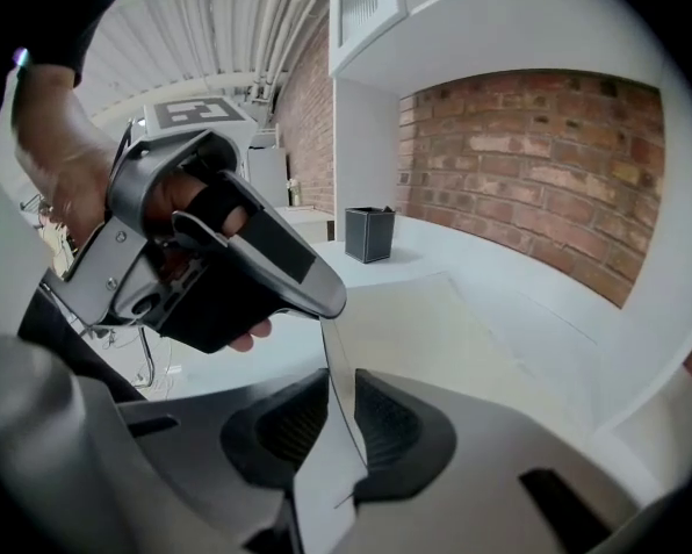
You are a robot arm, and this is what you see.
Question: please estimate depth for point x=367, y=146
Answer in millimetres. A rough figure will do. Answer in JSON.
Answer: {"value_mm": 485}

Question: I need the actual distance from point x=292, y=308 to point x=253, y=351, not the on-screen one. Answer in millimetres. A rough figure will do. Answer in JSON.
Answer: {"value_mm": 124}

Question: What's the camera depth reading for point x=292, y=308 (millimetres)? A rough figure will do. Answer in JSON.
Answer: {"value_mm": 123}

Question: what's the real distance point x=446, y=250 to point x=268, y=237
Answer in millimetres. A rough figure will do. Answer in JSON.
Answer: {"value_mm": 498}

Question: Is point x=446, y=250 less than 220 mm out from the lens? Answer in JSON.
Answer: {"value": false}

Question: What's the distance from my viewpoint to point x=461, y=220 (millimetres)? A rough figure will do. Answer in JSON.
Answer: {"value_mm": 479}

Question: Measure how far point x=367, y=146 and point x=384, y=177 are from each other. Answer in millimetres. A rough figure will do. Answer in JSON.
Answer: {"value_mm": 119}

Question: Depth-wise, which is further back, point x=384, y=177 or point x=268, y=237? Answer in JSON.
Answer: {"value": "point x=384, y=177"}

